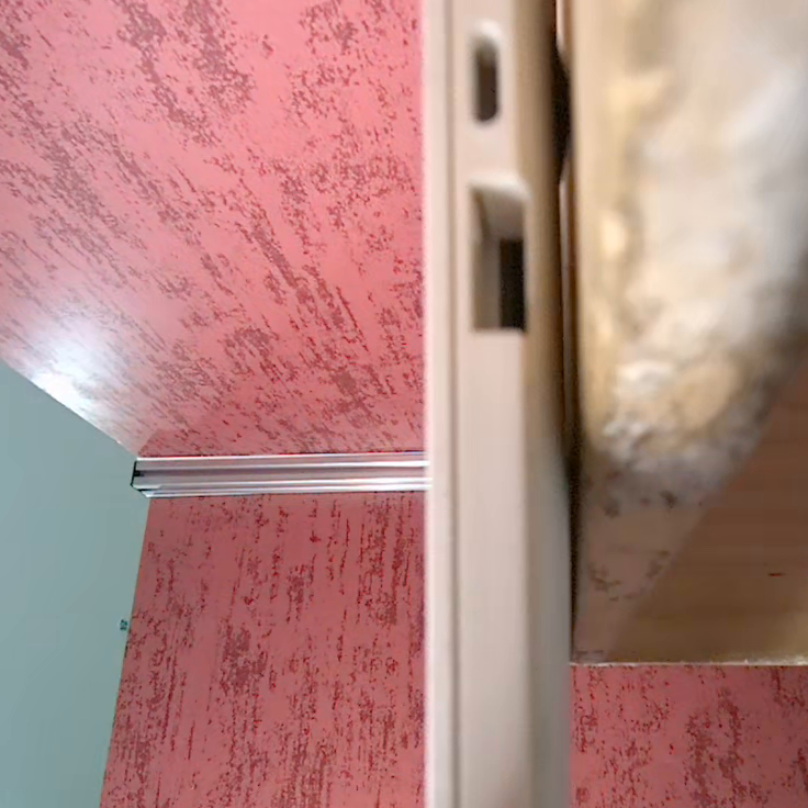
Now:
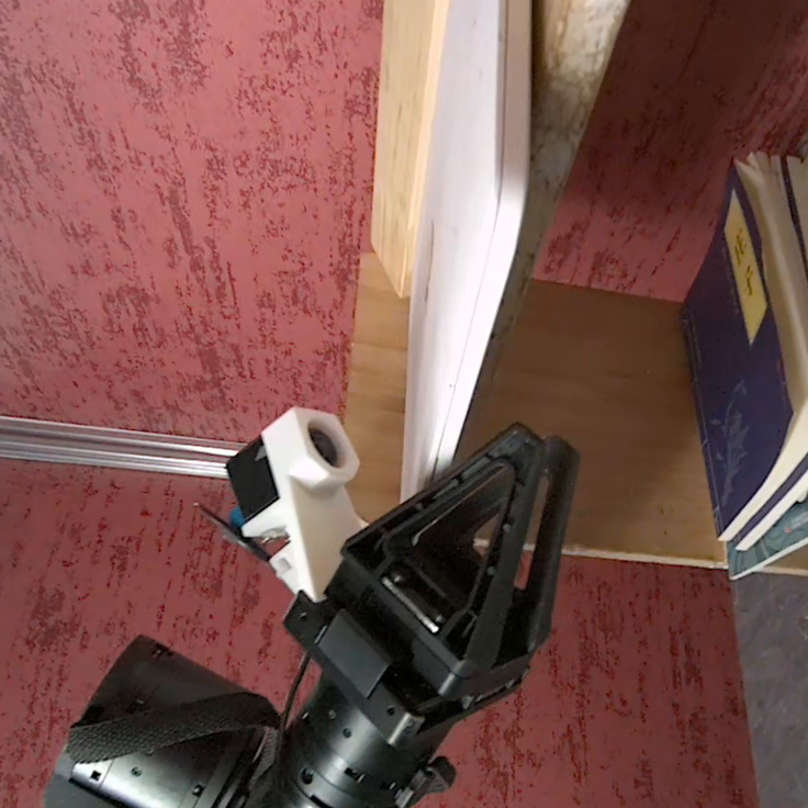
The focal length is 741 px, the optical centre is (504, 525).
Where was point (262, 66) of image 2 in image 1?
[312, 55]
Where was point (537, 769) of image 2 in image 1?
[763, 804]
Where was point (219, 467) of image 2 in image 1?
[381, 479]
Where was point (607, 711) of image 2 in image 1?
out of view
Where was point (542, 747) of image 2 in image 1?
[769, 777]
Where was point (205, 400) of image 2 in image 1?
[352, 419]
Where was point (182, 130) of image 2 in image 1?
[244, 154]
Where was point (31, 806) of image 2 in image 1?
out of view
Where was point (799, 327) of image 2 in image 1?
out of view
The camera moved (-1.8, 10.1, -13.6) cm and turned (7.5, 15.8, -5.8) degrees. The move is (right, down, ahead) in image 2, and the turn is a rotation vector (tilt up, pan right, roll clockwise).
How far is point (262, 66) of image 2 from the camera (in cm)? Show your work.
Same point in image 1: (312, 55)
Lens distortion: small, but non-square pixels can throw off triangulation
Depth ~ 51.0 cm
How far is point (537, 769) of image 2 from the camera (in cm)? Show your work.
Same point in image 1: (763, 804)
Lens distortion: small, but non-square pixels can throw off triangulation
Depth ~ 86.5 cm
